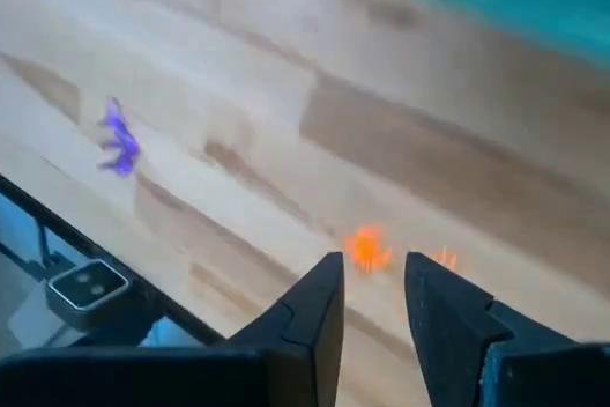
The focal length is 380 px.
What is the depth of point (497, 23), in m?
0.171
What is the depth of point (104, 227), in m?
0.335
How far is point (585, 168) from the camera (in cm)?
17.4
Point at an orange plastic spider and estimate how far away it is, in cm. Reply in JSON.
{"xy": [371, 257], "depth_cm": 23.3}
